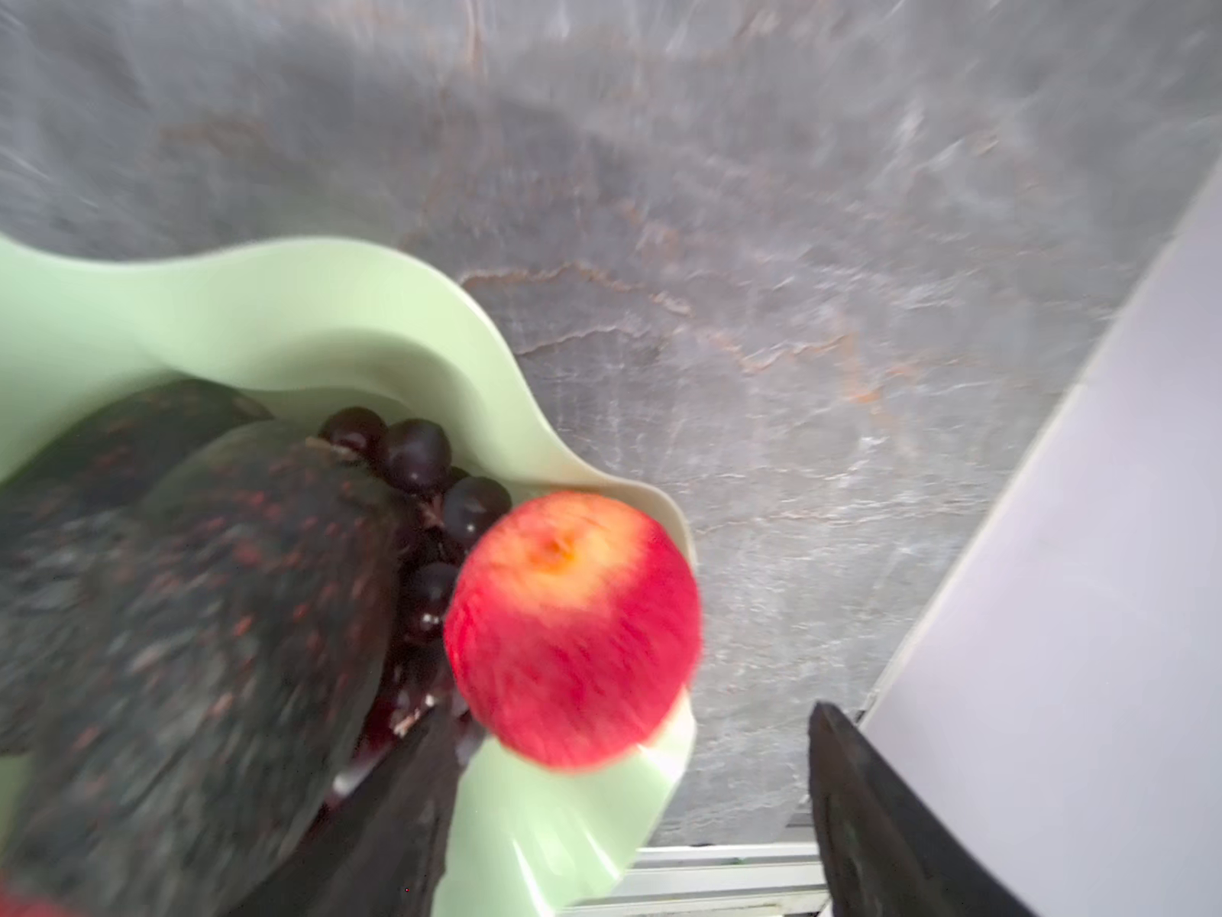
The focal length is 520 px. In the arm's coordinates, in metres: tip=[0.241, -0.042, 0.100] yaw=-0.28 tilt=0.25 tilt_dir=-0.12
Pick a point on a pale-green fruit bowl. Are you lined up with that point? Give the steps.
Pale-green fruit bowl: pixel (320, 322)
Going straight down, the gripper lands at: (623, 731)
Error right in the picture ≈ -0.045 m
Error up in the picture ≈ 0.065 m
Picture right, in the arm's axes = (cos(yaw), sin(yaw)) = (cos(-0.28), sin(-0.28)) = (0.961, -0.276)
Picture up, in the arm's axes = (-sin(yaw), cos(yaw)) = (0.276, 0.961)
Move = error right × picture right + error up × picture up = -0.045 × (0.961, -0.276) + 0.065 × (0.276, 0.961) = (-0.025, 0.075) m
Target = tip + move = (0.241, -0.042) + (-0.025, 0.075) = (0.216, 0.033) m
Distance to move = √((-0.025)² + 0.075²) = 0.079 m
Lined up (within 0.02 m)? 0.079 ≥ 0.02, so no
